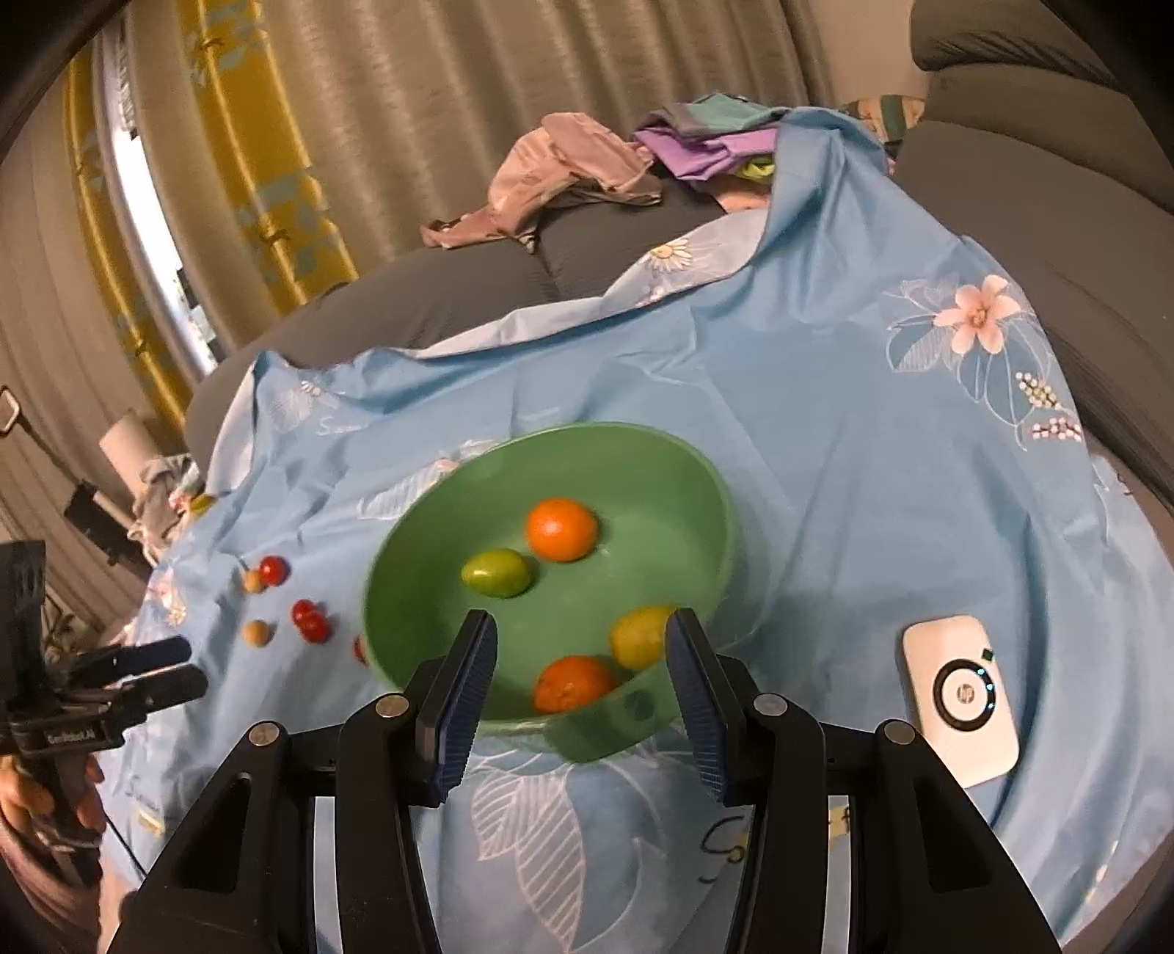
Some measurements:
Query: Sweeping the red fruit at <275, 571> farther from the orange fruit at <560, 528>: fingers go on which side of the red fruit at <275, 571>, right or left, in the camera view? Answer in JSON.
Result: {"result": "right"}
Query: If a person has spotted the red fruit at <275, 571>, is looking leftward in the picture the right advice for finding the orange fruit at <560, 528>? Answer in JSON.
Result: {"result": "no"}
